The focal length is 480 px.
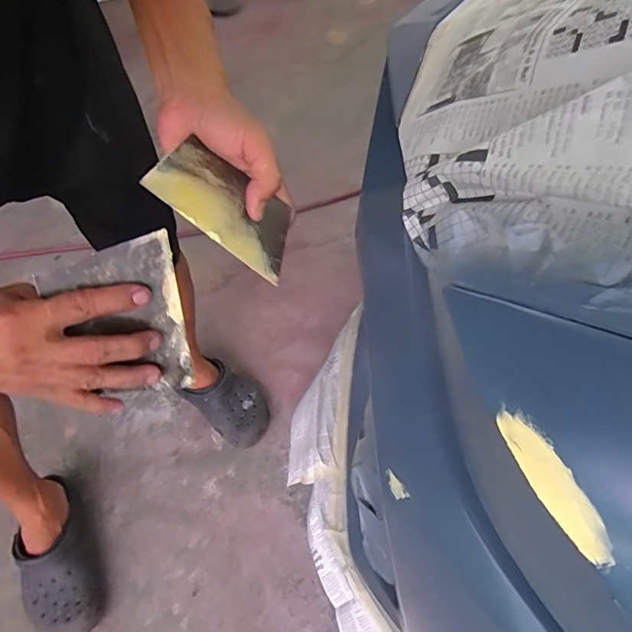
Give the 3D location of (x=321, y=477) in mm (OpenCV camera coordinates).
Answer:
(9, 245, 724)

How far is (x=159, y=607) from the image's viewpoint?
2.591 ft

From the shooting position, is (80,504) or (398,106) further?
(80,504)

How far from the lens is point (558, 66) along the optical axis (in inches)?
11.24

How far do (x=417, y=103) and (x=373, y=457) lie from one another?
1.013ft

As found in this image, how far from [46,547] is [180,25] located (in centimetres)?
78.2

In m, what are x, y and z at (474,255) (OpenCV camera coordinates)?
(0.093, -0.035, 0.280)

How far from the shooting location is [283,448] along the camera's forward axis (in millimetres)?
955

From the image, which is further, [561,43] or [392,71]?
[392,71]

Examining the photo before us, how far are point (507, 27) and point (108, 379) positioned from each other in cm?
40.0

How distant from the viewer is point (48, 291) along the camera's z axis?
0.360 meters

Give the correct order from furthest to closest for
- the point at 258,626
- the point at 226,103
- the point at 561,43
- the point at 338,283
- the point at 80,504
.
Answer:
1. the point at 338,283
2. the point at 80,504
3. the point at 258,626
4. the point at 226,103
5. the point at 561,43

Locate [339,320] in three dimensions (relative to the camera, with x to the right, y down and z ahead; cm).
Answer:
(5.8, 1.2, 117.7)

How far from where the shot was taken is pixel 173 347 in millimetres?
412

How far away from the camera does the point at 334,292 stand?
1240 mm

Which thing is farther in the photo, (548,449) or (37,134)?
(37,134)

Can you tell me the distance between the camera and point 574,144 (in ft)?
0.813

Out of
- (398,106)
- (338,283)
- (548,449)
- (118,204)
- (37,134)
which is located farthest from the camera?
(338,283)

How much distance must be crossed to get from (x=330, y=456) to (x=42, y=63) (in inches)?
24.13

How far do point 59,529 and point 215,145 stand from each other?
28.31 inches

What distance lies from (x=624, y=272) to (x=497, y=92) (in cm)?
16.2

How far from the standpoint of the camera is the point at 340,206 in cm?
136.9

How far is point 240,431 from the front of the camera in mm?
918
